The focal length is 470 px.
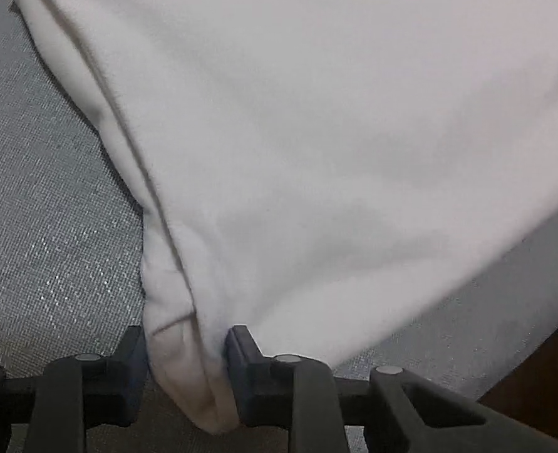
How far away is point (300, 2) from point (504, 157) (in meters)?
0.12

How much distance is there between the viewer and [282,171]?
171 mm

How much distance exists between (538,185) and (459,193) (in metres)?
0.06

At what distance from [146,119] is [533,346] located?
8.85 inches

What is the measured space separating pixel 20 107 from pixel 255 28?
0.343 feet

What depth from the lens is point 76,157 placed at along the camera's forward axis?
17.1cm

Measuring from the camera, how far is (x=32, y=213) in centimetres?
16.1

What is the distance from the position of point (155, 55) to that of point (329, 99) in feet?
0.24

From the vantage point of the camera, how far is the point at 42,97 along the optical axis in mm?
172

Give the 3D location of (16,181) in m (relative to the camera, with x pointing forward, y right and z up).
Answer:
(0.161, -0.102, 0.018)

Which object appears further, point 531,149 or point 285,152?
point 531,149

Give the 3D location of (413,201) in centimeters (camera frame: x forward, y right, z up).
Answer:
(18.8, 5.6, 1.0)

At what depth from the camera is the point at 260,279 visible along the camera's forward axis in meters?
0.16

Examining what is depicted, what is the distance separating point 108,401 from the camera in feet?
0.29

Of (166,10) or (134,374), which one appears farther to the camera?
(166,10)

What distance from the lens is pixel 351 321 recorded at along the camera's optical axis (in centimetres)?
17.0

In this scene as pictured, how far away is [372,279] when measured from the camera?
177mm

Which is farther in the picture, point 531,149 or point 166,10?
point 531,149

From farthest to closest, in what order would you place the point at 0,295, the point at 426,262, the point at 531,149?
the point at 531,149 → the point at 426,262 → the point at 0,295

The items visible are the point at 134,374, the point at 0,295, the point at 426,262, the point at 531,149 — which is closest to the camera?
the point at 134,374

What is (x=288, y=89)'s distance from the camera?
18.1 cm

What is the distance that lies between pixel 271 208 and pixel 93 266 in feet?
0.23

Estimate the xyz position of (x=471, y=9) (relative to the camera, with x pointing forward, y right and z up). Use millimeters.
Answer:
(237, 119, 124)
